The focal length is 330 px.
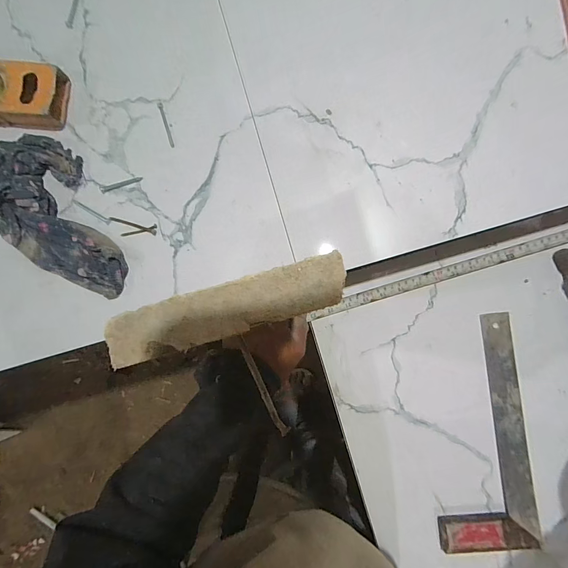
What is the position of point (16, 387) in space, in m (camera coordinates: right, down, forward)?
(-0.961, 0.372, 1.143)

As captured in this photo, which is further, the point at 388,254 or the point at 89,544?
the point at 388,254

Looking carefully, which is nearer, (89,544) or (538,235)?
(89,544)

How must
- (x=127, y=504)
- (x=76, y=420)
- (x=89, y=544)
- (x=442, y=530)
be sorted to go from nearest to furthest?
(x=89, y=544) → (x=127, y=504) → (x=442, y=530) → (x=76, y=420)

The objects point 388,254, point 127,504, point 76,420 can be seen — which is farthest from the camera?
point 76,420

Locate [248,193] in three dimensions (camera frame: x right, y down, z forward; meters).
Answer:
(-0.041, -0.100, 0.369)

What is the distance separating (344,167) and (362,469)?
1.280ft

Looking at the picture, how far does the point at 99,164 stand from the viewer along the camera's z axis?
37.6 centimetres

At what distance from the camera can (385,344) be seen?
0.459 meters

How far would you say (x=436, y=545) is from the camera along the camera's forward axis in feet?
1.422

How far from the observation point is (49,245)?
361 millimetres

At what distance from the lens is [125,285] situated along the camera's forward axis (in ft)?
1.197

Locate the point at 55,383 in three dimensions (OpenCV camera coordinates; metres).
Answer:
(-0.853, 0.371, 1.194)

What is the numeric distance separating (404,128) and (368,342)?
0.266 meters

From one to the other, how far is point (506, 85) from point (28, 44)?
0.545m

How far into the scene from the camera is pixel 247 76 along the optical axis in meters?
0.381

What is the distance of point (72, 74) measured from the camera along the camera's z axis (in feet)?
1.255

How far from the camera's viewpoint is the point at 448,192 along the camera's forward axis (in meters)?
0.365

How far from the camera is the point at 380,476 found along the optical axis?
443mm

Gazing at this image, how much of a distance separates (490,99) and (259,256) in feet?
0.994

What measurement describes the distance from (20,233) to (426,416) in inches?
21.63

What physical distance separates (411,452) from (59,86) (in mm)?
624

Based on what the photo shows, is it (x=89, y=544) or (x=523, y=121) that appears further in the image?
(x=523, y=121)
